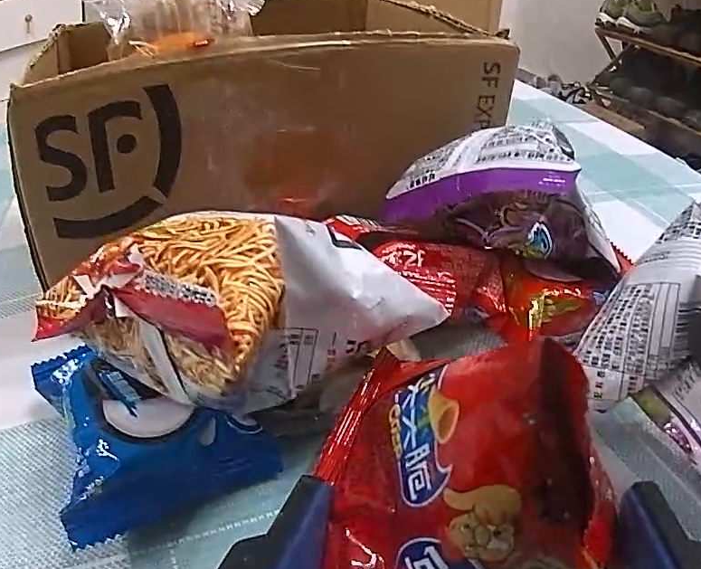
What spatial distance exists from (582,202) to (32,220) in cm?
24.2

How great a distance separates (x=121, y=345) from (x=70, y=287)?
2.8cm

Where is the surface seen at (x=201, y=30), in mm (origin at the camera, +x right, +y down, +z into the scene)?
(-70, -111, 221)

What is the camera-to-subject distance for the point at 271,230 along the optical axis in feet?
0.505

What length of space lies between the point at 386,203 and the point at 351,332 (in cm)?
11.6

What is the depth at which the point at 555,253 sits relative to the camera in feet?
0.793

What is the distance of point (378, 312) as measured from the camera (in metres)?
0.174

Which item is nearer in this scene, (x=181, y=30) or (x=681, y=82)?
(x=181, y=30)

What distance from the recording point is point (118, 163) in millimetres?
228

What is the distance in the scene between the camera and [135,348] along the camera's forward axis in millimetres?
158

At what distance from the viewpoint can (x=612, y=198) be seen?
0.414m

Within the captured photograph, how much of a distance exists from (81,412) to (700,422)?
21.0 centimetres

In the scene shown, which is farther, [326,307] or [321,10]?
[321,10]

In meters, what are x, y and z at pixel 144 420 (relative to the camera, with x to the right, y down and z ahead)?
(-0.071, 0.042, 0.174)

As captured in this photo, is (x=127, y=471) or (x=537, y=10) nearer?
(x=127, y=471)

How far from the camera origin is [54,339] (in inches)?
10.43

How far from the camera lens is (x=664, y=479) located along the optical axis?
0.183 m
